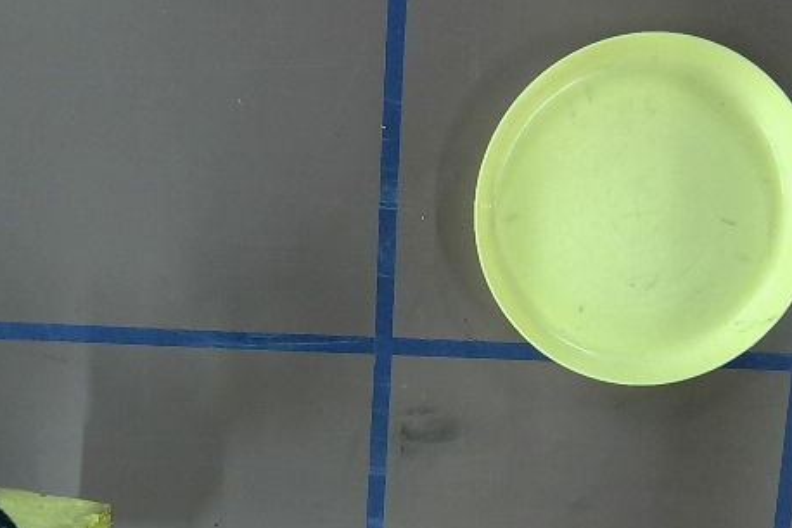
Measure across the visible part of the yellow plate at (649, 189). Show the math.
Physical span: about 18.5 cm
Edges: (647, 33), (647, 383)
Span in pixels = 383 - 33 = 350 px
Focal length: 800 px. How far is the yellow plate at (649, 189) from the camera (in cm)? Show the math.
Distance = focal length * physical span / span in pixels = 800 * 18.5 / 350 = 42.3 cm
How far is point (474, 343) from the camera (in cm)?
45.4
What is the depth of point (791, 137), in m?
0.425
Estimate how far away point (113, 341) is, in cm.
45.4
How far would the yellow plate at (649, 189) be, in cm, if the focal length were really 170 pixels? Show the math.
Distance = focal length * physical span / span in pixels = 170 * 18.5 / 350 = 9.0 cm
